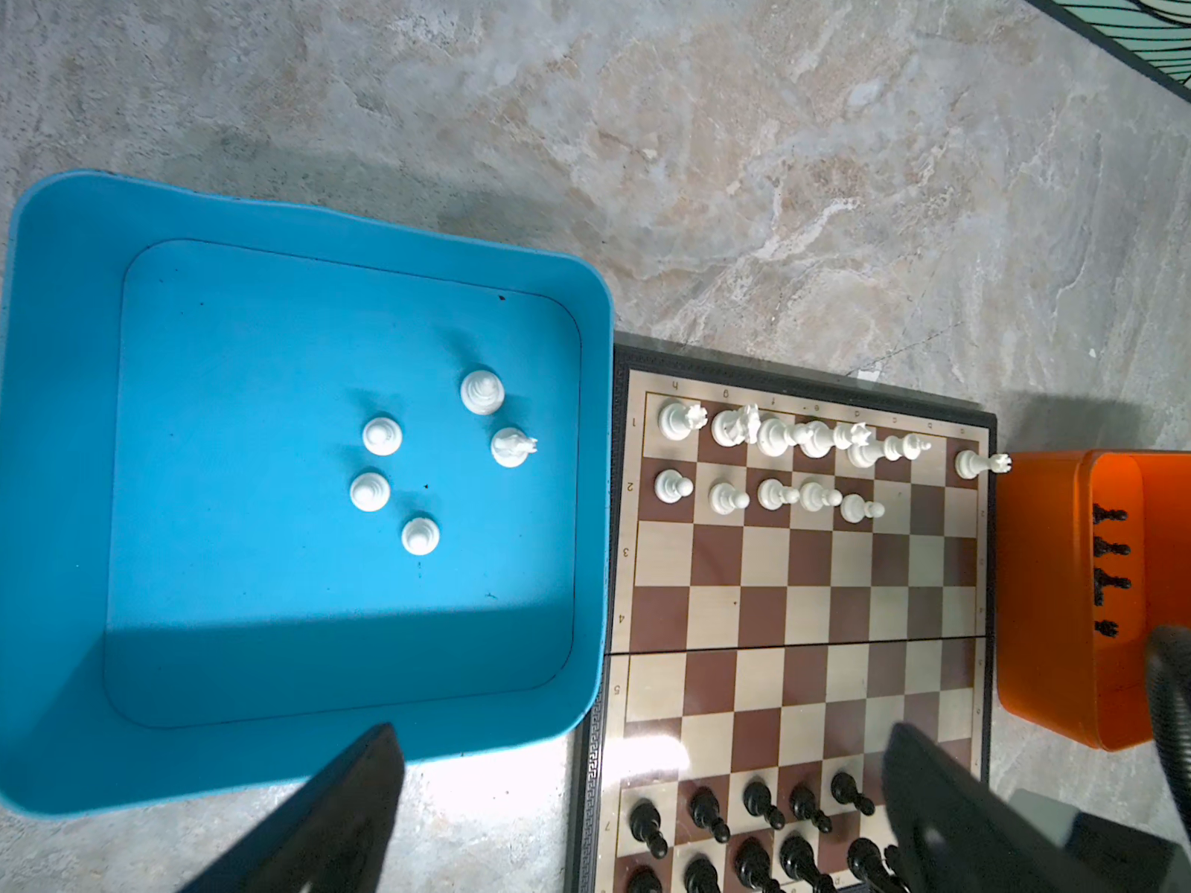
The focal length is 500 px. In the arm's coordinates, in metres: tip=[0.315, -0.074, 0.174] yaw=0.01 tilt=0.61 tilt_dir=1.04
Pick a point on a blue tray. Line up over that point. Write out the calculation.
Blue tray: at (53, 463)
Going straight down, the gripper lands at: (523, 586)
Error right in the picture ≈ -0.154 m
Error up in the picture ≈ 0.054 m
Picture right, in the arm's axes = (cos(yaw), sin(yaw)) = (cos(0.01), sin(0.01)) = (1.000, 0.010)
Picture up, in the arm's axes = (-sin(yaw), cos(yaw)) = (-0.010, 1.000)
Move = error right · picture right + error up · picture up = -0.154 · (1.000, 0.010) + 0.054 · (-0.010, 1.000) = (-0.155, 0.052) m
Goal = tip + move = (0.315, -0.074) + (-0.155, 0.052) = (0.160, -0.022) m
Distance to move = √((-0.155)² + 0.052²) = 0.163 m
Lined up before moving (within 0.02 m)? 0.163 ≥ 0.02, so no
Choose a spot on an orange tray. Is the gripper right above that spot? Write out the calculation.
Orange tray: at (1043, 579)
Going straight down, the gripper lands at: (523, 586)
Error right in the picture ≈ 0.341 m
Error up in the picture ≈ -0.013 m
Picture right, in the arm's axes = (cos(yaw), sin(yaw)) = (cos(0.01), sin(0.01)) = (1.000, 0.010)
Picture up, in the arm's axes = (-sin(yaw), cos(yaw)) = (-0.010, 1.000)
Move = error right · picture right + error up · picture up = 0.341 · (1.000, 0.010) + (-0.013) · (-0.010, 1.000) = (0.341, -0.010) m
Goal = tip + move = (0.315, -0.074) + (0.341, -0.010) = (0.656, -0.084) m
Distance to move = √(0.341² + (-0.010)²) = 0.341 m
Lined up (within 0.02 m)? 0.341 ≥ 0.02, so no
